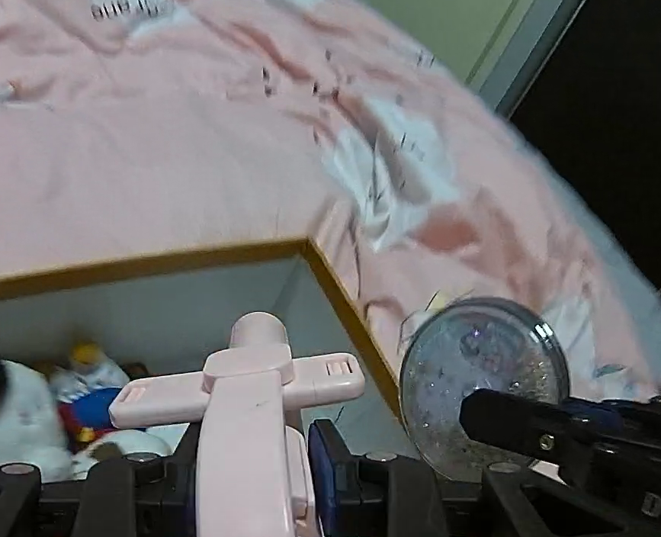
The spot at x=59, y=106 lies at roughly 44.4 cm from the camera.
The 3D distance between the spot at x=341, y=125 and the spot at x=643, y=163 comes to 158.3 cm.
Looking through the camera, the spot at x=88, y=235 is about 35.6 cm away.
The spot at x=165, y=486 has a depth from the camera of 10.0 cm.
From the camera's viewpoint, the farther of the spot at x=272, y=134 and the spot at x=643, y=163 is the spot at x=643, y=163.
